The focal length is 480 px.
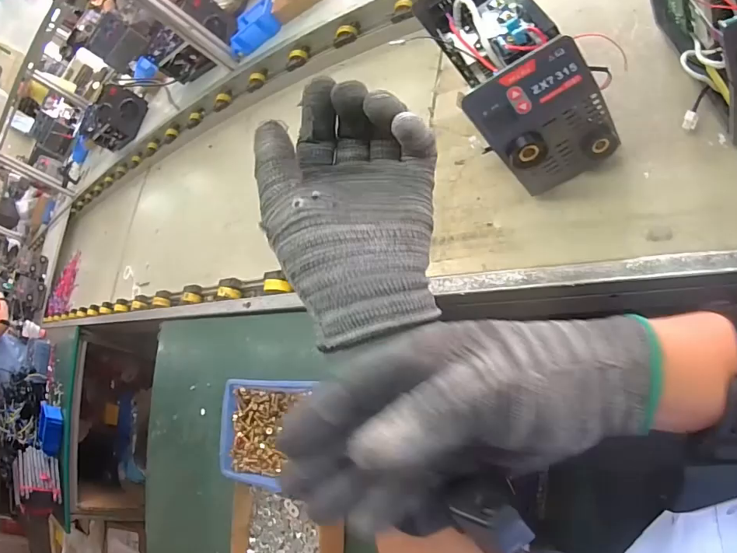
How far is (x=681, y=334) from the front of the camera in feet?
0.592

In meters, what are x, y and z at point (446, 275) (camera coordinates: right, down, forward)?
(0.088, -0.001, 0.535)

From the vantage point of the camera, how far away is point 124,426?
1.616 m

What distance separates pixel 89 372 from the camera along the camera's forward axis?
2358mm

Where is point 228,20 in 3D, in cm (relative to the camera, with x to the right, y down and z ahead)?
(-43.1, -69.7, 116.2)

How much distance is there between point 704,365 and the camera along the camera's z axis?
0.173 metres

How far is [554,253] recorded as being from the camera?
0.458 meters

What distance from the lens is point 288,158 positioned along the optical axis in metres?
0.267

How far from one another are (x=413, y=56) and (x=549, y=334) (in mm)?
735

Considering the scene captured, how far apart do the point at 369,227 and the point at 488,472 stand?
13.7 cm

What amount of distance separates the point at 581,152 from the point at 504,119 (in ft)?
0.344

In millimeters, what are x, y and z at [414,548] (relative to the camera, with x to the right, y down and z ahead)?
(19, 158, 248)

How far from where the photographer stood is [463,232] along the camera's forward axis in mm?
539

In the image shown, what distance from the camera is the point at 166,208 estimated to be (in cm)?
129.2

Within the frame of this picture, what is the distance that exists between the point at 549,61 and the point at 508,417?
1.021 ft

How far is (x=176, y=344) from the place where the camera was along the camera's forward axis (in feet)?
2.796
